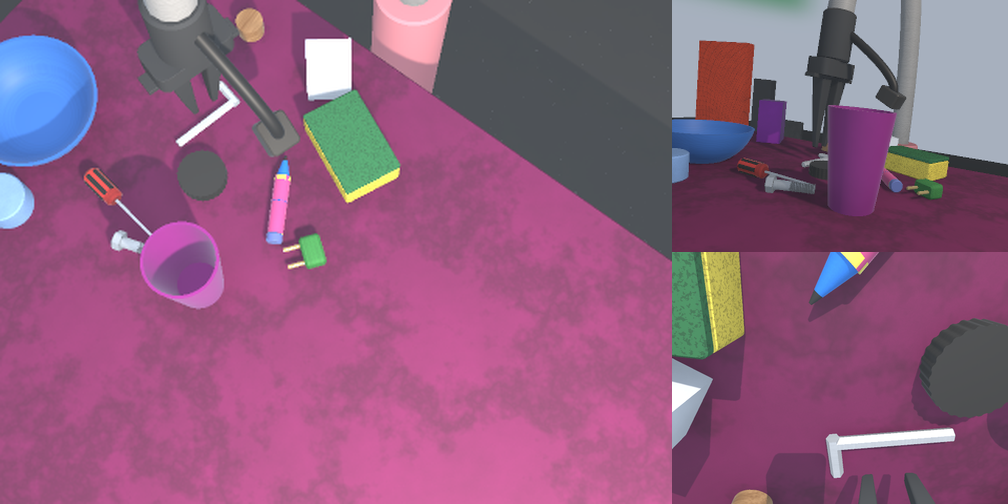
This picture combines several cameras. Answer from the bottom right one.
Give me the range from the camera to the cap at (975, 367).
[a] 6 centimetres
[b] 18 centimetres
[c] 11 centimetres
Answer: c
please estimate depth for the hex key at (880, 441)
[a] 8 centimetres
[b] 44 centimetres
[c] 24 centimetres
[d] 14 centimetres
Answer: d
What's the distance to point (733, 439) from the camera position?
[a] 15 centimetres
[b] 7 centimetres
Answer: a
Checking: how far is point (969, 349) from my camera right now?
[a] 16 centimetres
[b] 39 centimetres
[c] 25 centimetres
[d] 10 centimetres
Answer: d
